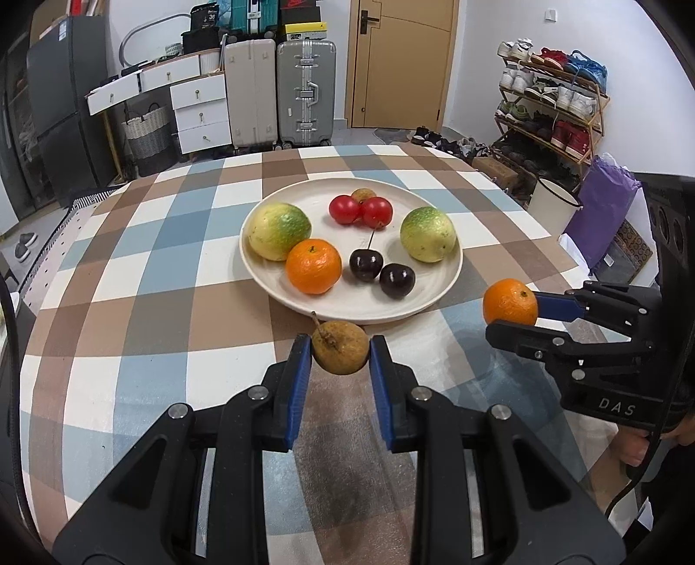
Is the dark cherry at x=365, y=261 narrow enough to fit in the gripper, which opens to 1 centimetre?
[A] Yes
[B] No
[B] No
Seen from the camera, does the dark cherry have to move closer or farther to get over to the small brown fruit at x=339, y=344?
[A] closer
[B] farther
[A] closer
If the gripper picked up the small brown fruit at x=339, y=344, would it bring it closer to the camera or farther from the camera to place it at the cream plate at x=360, y=303?
[A] farther
[B] closer
[A] farther
